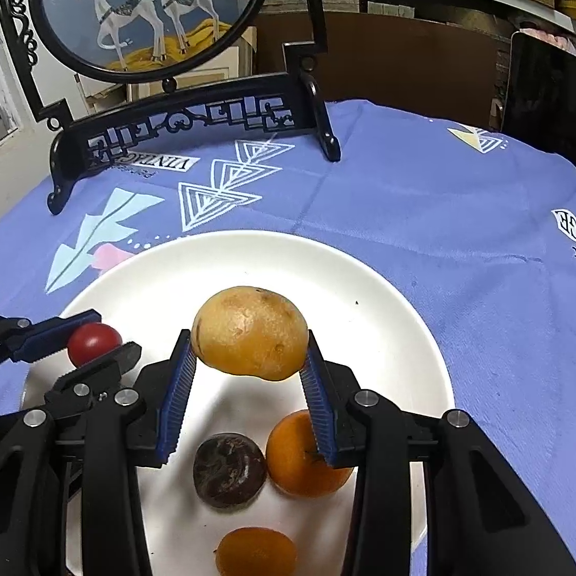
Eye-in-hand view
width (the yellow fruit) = 3.9 centimeters
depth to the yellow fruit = 9.5 centimeters
